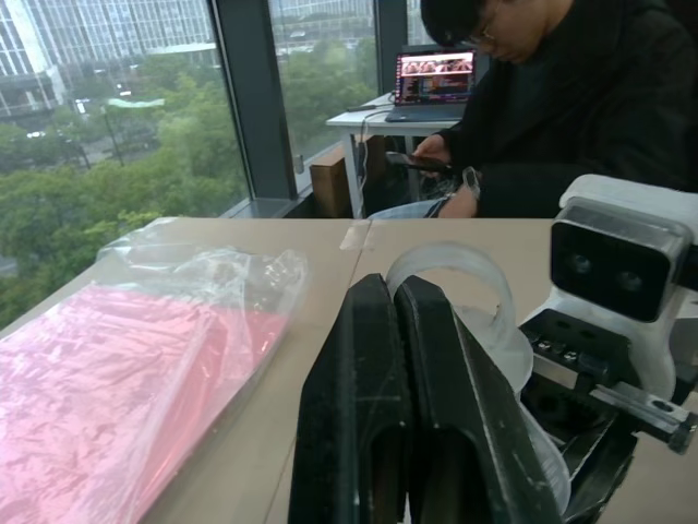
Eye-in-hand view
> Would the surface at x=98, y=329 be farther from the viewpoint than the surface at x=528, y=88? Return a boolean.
False
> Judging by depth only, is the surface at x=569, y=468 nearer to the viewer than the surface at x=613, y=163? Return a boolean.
True
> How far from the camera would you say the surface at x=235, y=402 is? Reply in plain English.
Around 0.350m.
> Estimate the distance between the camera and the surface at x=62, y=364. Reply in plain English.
Roughly 0.383m.
